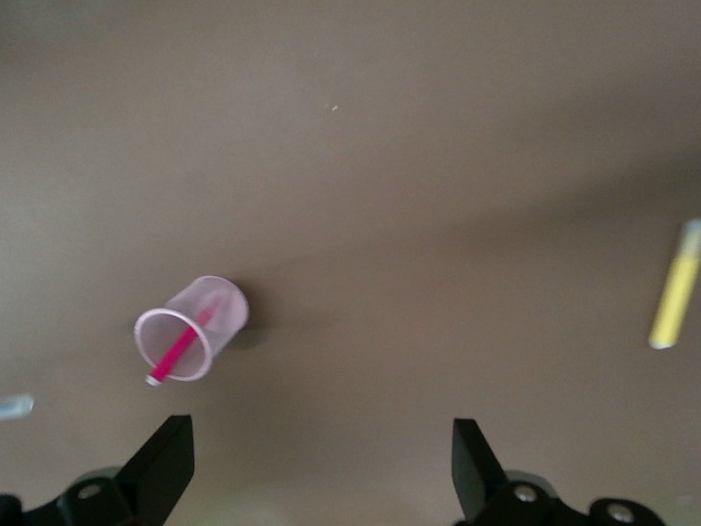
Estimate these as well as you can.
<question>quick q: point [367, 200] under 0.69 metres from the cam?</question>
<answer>Yes</answer>
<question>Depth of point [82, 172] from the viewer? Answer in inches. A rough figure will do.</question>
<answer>~20 inches</answer>
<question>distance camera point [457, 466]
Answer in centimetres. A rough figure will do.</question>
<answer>~14 centimetres</answer>
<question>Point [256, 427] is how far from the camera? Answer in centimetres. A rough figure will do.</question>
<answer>~62 centimetres</answer>
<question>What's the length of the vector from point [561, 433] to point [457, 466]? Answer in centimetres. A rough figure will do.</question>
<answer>~45 centimetres</answer>
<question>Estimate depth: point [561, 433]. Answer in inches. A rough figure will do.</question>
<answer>~20 inches</answer>
